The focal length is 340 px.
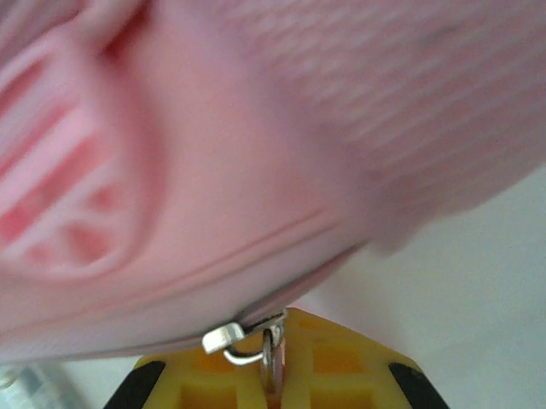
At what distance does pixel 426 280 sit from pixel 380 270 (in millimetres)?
17

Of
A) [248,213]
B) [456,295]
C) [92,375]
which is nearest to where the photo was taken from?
[248,213]

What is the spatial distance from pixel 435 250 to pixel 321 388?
83 mm

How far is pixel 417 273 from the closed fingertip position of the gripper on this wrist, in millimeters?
63

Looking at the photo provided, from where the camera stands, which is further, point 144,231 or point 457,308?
point 457,308

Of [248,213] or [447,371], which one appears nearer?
[248,213]

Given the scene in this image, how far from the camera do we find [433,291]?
0.126 m

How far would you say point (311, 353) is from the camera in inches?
2.72

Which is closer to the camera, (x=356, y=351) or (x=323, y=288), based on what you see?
(x=356, y=351)

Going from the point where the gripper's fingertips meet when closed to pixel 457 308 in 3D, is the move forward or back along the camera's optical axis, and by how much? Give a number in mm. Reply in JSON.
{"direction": "forward", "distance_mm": 31}

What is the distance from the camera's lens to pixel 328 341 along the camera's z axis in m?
0.072

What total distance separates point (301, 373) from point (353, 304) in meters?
0.083

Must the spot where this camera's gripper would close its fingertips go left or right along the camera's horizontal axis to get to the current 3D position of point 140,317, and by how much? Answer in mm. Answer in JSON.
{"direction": "left", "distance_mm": 25}

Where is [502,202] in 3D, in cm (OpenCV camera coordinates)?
(7.8, -0.1, 11.1)

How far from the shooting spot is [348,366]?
6.6cm

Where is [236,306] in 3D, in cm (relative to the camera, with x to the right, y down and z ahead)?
(-0.6, 1.9, 6.2)

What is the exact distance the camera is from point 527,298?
0.117 m

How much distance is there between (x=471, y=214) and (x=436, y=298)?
35 mm

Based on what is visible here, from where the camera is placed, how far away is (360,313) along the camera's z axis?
13.8cm

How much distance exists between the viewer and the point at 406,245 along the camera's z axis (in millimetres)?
125

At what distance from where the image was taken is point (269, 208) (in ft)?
0.201

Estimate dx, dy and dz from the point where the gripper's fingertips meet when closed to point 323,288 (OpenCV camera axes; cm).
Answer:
(2.1, 0.1, 4.6)

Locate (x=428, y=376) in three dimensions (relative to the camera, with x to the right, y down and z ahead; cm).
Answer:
(6.4, 7.0, 13.6)

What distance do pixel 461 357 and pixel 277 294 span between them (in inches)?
4.27

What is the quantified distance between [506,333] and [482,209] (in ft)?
0.160

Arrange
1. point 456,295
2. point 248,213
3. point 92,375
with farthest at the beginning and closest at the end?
point 92,375 → point 456,295 → point 248,213

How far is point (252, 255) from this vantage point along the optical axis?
61mm
